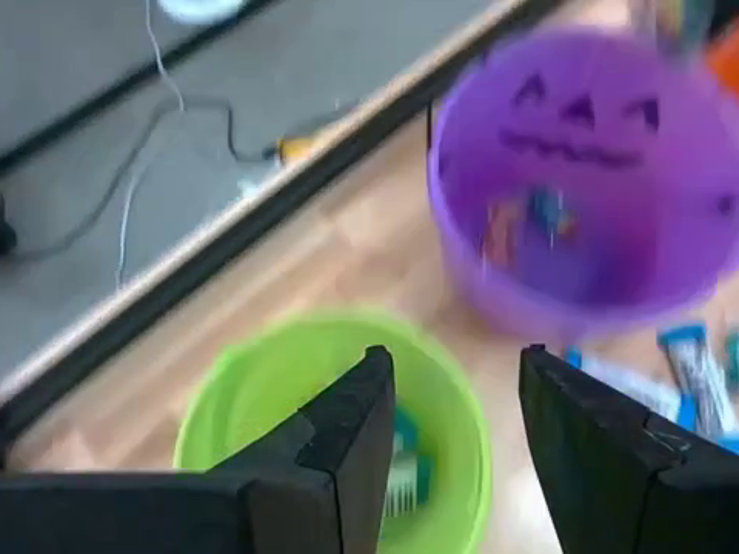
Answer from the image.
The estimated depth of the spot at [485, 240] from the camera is 14.5 in.
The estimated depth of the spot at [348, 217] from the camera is 15.7 in.
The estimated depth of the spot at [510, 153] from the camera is 14.3 in.
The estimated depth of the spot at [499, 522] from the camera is 12.5 in.
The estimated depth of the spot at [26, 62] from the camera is 63.3 in.
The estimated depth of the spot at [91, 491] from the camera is 1.4 in.
